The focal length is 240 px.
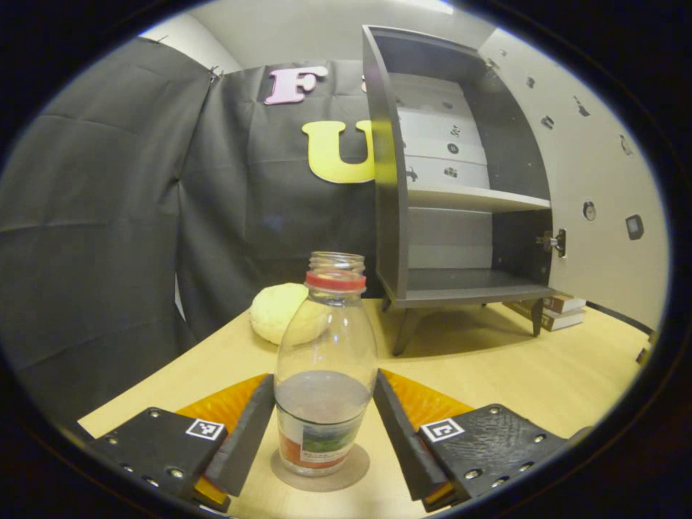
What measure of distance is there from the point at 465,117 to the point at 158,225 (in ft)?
3.980

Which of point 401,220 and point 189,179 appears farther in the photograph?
point 189,179

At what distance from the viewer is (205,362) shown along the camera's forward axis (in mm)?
360

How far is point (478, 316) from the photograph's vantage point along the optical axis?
2.014 ft

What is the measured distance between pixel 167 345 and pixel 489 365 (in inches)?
40.74

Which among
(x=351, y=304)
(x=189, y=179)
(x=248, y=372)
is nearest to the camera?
(x=351, y=304)

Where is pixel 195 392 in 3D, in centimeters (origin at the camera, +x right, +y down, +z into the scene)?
(-24.6, 25.6, 26.4)

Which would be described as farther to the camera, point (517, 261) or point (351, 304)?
point (517, 261)

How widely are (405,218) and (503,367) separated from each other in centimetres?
39.5

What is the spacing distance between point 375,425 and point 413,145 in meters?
0.780

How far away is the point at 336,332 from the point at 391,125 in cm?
39.8

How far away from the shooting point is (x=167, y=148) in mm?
622

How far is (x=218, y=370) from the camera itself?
1.137ft

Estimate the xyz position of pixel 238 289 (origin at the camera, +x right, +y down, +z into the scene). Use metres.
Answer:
(-0.409, 0.130, 0.804)

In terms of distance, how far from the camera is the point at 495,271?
0.593 metres

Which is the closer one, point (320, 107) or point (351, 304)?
point (351, 304)

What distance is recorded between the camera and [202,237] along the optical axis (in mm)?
764

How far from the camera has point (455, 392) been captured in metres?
0.298

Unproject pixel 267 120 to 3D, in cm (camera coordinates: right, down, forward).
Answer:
(-30.6, -66.4, 75.4)

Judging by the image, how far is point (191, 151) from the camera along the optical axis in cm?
72.2

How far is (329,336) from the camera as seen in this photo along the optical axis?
111 millimetres

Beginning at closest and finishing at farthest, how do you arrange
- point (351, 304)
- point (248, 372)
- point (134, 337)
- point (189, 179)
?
point (351, 304)
point (248, 372)
point (134, 337)
point (189, 179)

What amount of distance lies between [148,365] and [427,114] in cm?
142.4
